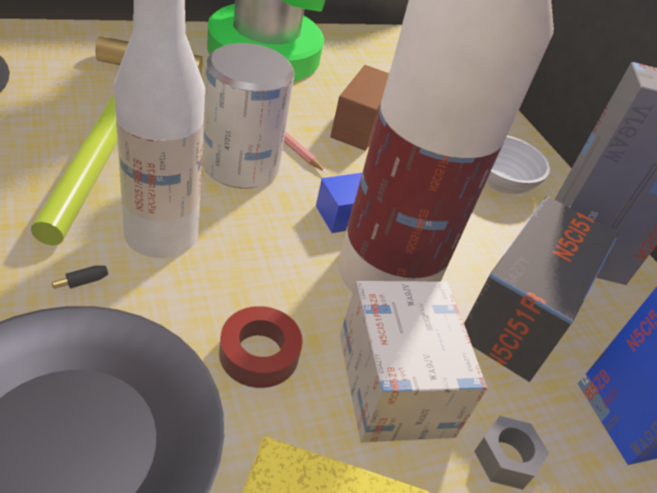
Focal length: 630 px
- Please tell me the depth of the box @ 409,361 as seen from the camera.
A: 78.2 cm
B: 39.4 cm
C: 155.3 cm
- B: 39.4 cm
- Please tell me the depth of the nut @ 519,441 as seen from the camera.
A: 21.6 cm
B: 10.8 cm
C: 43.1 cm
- C: 43.1 cm
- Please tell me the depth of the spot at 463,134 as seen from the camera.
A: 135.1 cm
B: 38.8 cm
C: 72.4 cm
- B: 38.8 cm
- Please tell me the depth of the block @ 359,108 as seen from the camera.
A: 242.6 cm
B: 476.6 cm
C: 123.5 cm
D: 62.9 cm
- D: 62.9 cm
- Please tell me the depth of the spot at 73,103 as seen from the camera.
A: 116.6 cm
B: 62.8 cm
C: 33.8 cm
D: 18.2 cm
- B: 62.8 cm
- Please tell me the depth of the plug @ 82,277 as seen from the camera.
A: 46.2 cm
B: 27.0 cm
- A: 46.2 cm
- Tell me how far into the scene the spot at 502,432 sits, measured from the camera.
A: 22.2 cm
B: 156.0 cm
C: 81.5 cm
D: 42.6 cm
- D: 42.6 cm
